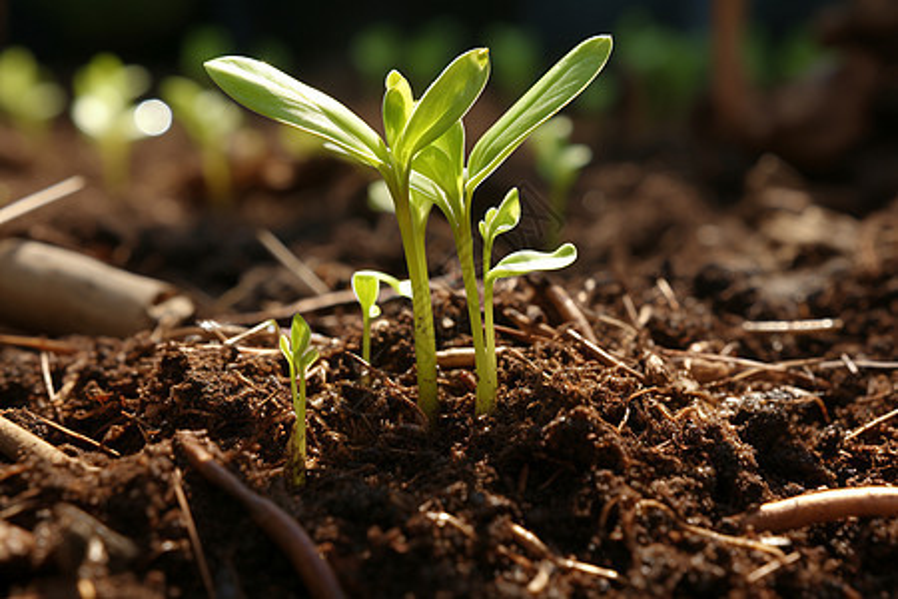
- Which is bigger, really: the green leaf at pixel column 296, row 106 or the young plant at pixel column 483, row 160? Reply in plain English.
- Between the green leaf at pixel column 296, row 106 and the young plant at pixel column 483, row 160, the one that would be longer end to end is the young plant.
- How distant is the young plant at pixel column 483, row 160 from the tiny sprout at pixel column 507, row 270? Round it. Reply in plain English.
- Going straight from the tiny sprout at pixel column 507, row 270 to the young plant at pixel column 483, row 160 covers 2 centimetres.
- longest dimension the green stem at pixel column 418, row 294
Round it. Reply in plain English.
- The longest visible dimension of the green stem at pixel column 418, row 294 is 5 centimetres.
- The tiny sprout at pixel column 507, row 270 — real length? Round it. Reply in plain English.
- End to end, the tiny sprout at pixel column 507, row 270 spans about 4 centimetres.
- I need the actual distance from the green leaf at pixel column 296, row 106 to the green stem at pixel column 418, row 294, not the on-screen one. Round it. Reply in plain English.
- Taking depth into account, the green leaf at pixel column 296, row 106 and the green stem at pixel column 418, row 294 are 4 centimetres apart.
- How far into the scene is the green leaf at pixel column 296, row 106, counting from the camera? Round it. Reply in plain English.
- Seen from the camera, the green leaf at pixel column 296, row 106 lies at a depth of 22 centimetres.
